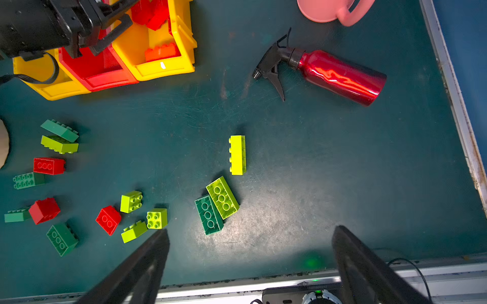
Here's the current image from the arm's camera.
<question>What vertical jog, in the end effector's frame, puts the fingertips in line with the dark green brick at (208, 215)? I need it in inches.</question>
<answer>It's 6.9 in down.</answer>
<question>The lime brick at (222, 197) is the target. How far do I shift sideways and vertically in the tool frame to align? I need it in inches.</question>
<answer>Go 1.4 in left and 5.6 in down.</answer>
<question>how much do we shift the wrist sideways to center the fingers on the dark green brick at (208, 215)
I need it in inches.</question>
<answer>About 2.5 in left.</answer>
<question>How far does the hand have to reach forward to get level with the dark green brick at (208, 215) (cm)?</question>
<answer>16.6 cm more.</answer>
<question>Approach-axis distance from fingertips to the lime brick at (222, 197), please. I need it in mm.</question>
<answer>Something like 177 mm.</answer>
